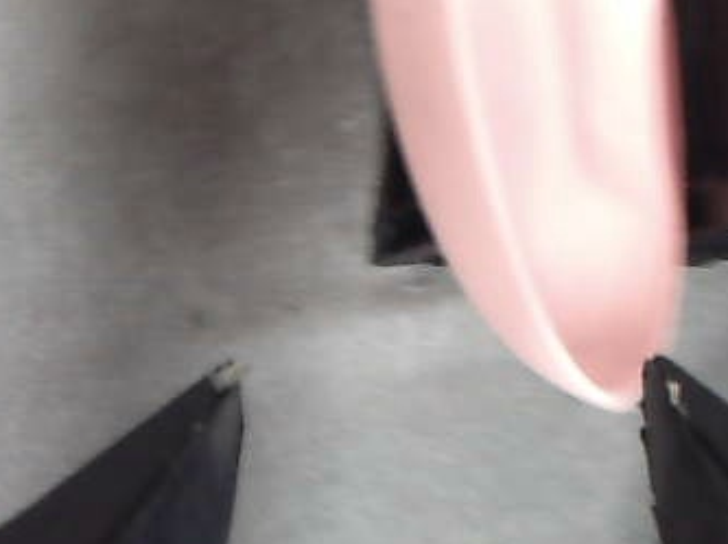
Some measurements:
> Tell me the sideways distance I'd have to cover to line up with the pink plate at x=527, y=22. Round it.
Roughly 2 centimetres right.
> What's the approach-axis offset to the pink plate at x=527, y=22 from the fingertips? Round it.
The pink plate at x=527, y=22: 18 centimetres.
